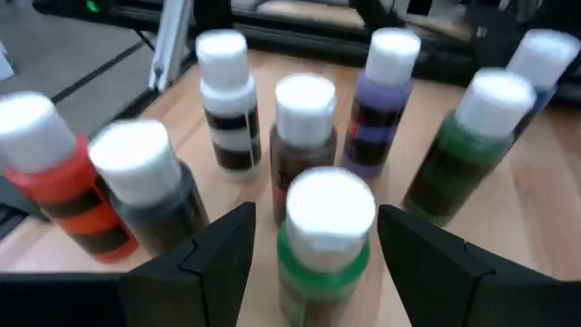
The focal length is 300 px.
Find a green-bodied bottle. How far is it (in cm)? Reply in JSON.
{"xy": [323, 232], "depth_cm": 8.2}
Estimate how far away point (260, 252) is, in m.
0.18
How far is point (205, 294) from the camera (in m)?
0.06
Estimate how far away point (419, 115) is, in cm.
27.9
